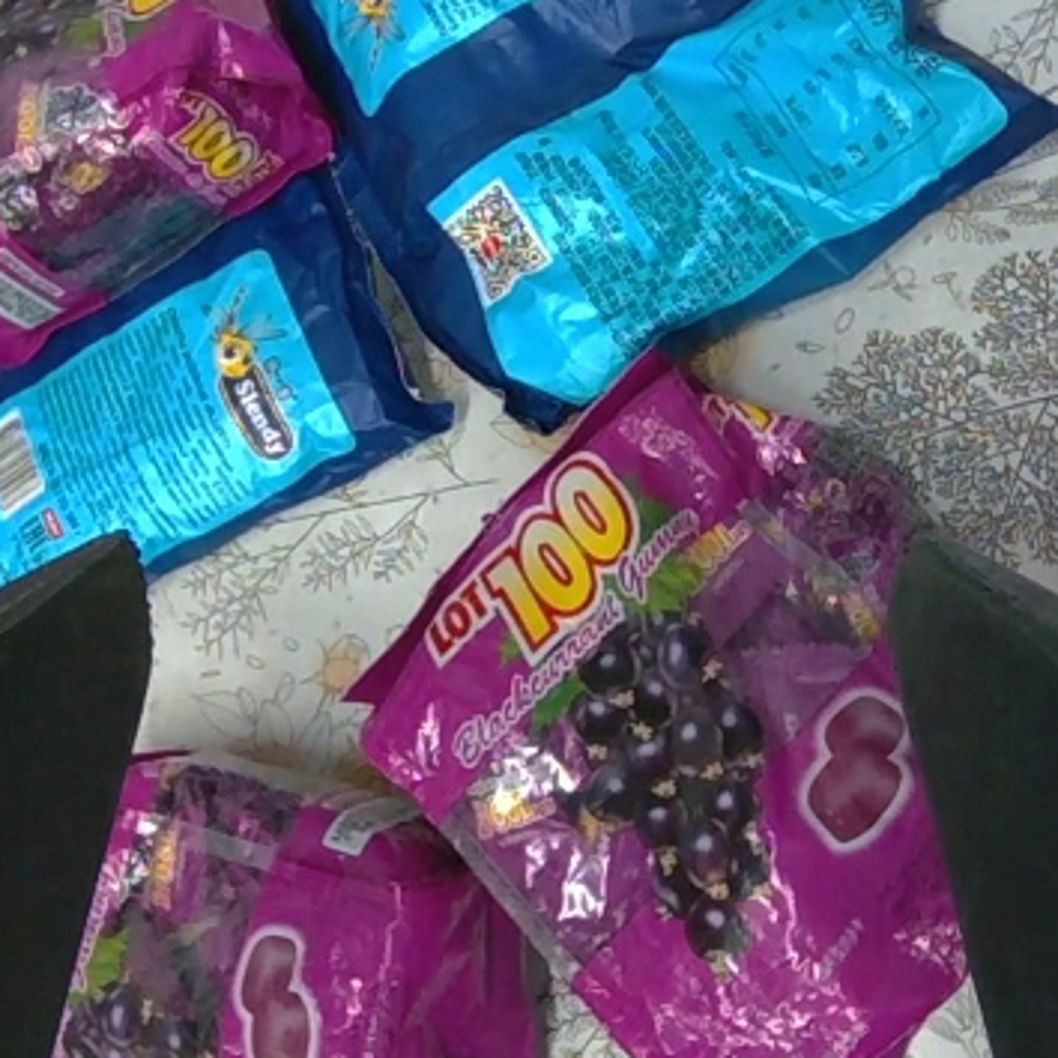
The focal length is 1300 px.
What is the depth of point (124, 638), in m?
0.138
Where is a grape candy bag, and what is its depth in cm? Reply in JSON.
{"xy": [76, 109], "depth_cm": 37.7}
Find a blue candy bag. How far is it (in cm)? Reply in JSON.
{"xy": [216, 401], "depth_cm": 40.7}
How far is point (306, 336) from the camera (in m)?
0.407
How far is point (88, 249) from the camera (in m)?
0.400
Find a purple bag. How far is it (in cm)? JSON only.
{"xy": [638, 721], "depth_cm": 31.0}
